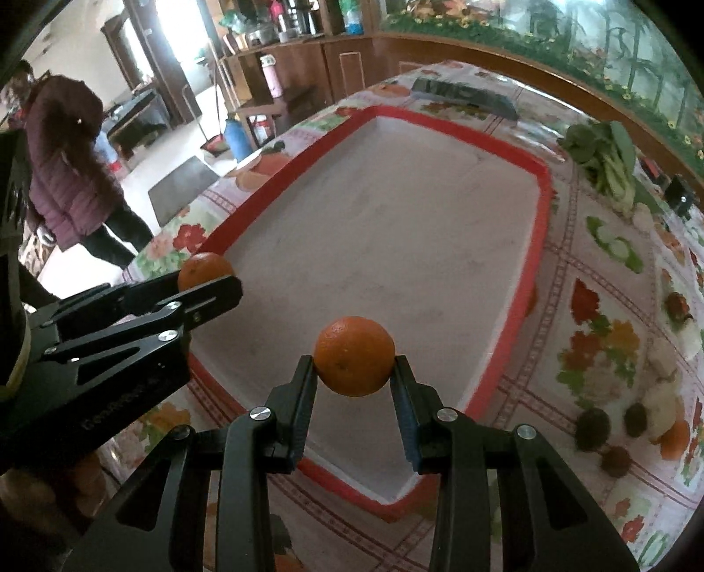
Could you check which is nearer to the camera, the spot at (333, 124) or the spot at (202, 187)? The spot at (333, 124), I think.
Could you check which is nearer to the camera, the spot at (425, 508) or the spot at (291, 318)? The spot at (425, 508), I think.
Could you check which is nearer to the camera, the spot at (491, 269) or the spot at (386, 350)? The spot at (386, 350), I think.
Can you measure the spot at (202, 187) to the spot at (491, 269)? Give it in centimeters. I get 87.4 cm.
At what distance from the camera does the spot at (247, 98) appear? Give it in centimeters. Somewhere near 148.4 cm.
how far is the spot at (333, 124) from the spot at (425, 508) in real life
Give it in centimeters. approx 36.2 cm
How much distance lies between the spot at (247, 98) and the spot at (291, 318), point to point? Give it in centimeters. Close to 207.0 cm.
